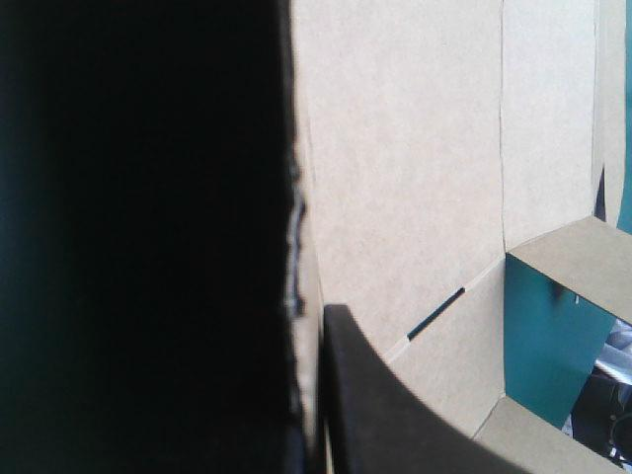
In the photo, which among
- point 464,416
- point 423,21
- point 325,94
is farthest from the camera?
point 464,416

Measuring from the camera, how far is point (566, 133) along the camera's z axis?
1.268ft

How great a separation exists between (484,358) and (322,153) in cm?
20.0

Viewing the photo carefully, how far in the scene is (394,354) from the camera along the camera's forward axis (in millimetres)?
223

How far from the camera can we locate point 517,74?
300mm

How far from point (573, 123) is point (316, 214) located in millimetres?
315

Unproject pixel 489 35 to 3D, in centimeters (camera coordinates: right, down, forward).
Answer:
(9.6, -9.6, 26.6)

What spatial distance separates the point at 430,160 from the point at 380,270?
0.060m

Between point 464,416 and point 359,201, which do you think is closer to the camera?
point 359,201

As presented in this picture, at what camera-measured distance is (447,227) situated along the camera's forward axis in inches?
9.92

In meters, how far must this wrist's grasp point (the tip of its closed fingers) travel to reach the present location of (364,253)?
0.082

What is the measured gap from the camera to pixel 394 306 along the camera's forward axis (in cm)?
22.0

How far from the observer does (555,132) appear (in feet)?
1.197

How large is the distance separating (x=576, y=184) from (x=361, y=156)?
307mm

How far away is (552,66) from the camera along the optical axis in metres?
0.345

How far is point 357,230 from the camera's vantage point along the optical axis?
194 millimetres

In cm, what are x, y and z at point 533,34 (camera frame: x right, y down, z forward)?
(14.1, -11.4, 31.4)

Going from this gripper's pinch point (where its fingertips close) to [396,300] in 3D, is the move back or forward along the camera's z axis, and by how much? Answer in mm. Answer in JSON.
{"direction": "forward", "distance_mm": 101}

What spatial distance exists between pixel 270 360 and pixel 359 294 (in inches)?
4.46

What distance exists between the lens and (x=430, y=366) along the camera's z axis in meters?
0.251

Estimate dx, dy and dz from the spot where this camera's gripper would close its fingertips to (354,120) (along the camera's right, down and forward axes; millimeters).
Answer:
(14, -66, 65)

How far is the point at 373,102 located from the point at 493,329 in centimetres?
19.0

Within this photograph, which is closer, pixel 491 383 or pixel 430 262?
pixel 430 262

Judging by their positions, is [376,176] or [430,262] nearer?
[376,176]

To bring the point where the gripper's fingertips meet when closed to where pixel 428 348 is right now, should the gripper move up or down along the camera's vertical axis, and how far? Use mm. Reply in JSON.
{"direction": "down", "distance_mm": 37}

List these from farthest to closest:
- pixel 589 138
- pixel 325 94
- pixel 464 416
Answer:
1. pixel 589 138
2. pixel 464 416
3. pixel 325 94

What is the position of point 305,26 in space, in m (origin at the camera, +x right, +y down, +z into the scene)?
(-0.002, -0.061, 0.161)
